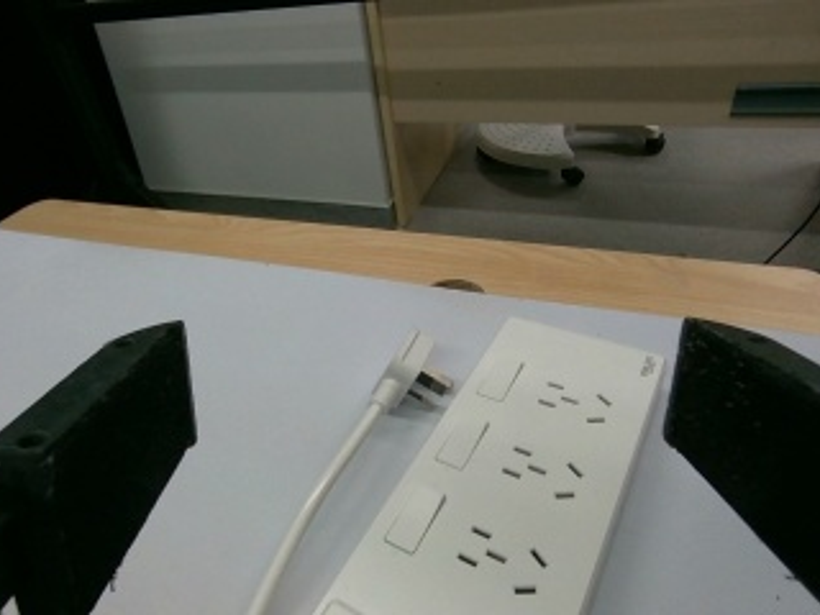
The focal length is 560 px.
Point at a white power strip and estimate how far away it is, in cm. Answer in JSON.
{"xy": [485, 541], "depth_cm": 22.0}
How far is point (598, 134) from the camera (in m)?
2.040
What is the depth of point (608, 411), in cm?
26.1
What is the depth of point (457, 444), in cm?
25.7
